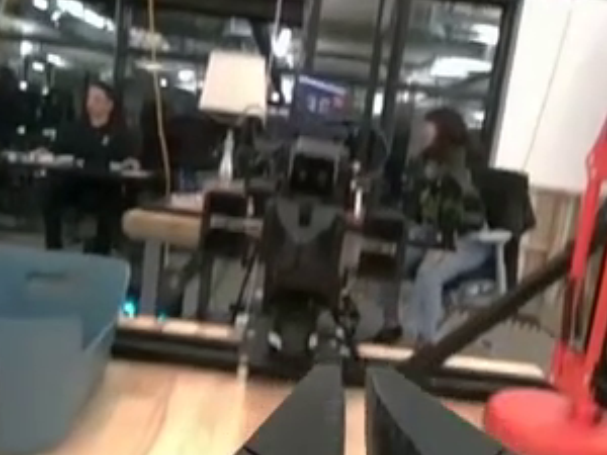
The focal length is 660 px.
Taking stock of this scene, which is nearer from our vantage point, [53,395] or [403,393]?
[403,393]

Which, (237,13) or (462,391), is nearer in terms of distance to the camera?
(462,391)

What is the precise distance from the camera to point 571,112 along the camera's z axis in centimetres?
483.3

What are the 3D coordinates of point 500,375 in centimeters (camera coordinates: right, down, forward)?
(25.0, 18.8, 82.2)

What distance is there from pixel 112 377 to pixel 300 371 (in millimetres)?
211

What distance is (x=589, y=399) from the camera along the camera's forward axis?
2.176 feet

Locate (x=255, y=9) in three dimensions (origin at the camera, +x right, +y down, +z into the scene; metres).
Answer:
(-0.360, -1.635, 5.072)

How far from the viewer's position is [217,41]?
5071 mm

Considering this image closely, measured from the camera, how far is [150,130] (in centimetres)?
478.0

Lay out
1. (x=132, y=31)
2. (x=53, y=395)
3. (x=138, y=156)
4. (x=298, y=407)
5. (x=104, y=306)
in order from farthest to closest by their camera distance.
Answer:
(x=132, y=31) → (x=138, y=156) → (x=104, y=306) → (x=53, y=395) → (x=298, y=407)

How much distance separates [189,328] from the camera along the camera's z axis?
89.6 centimetres

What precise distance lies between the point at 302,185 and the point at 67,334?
252mm

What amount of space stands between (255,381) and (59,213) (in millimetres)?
4176

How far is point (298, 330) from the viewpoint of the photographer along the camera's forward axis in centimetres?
75.5

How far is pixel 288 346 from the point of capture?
0.757 meters

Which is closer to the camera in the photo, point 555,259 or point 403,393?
point 403,393

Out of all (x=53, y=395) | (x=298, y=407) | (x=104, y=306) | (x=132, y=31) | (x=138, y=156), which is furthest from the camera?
(x=132, y=31)

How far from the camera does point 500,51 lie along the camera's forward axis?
508.9 cm

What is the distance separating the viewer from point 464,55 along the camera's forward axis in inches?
200.80

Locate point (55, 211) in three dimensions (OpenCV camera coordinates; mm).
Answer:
(-1723, -106, 4550)

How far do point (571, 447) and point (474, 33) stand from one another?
4.881 metres

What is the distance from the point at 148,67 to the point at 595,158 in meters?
4.750

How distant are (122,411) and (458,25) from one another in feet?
16.290
